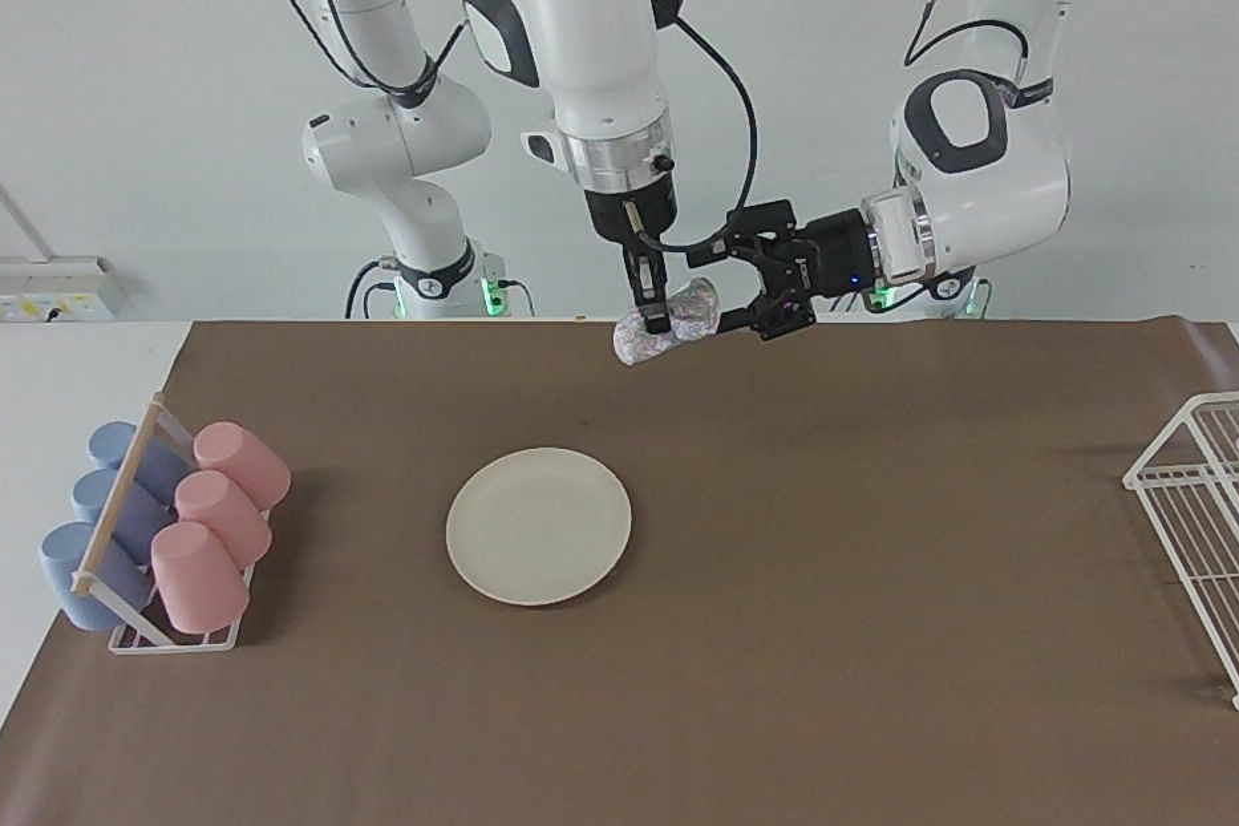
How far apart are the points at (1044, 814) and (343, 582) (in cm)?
82.1
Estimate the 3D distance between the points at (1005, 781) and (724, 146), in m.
1.348
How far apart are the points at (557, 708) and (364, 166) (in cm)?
75.4
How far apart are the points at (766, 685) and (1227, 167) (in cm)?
168.1
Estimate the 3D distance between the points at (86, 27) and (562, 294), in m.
1.007
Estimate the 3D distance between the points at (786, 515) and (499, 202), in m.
1.132
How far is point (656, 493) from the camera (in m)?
1.062
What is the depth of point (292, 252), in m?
1.869
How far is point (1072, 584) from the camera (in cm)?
99.0
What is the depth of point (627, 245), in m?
0.685
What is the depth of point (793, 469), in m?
1.089
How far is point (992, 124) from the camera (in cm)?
70.9
